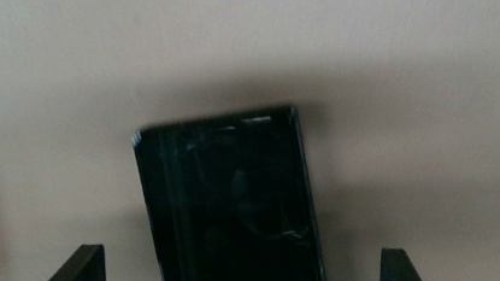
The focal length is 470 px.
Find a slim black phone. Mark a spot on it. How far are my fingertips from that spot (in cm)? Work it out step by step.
Where the fingertips would meet: at (244, 257), depth ≈ 16.4 cm
Slim black phone: at (228, 197), depth ≈ 19.2 cm
Forward = object depth - fingertip depth = 19.2 - 16.4 = 2.8 cm
Right of the fingertips ≈ -0.8 cm
Down from the fingertips ≈ -1.5 cm
Straight-line distance = √(forward² + right² + down²) = √(2.8² + (-0.8)² + (-1.5)²) = 3.3 cm
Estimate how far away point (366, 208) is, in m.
0.205
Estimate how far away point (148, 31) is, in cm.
20.1
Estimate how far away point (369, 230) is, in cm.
20.6
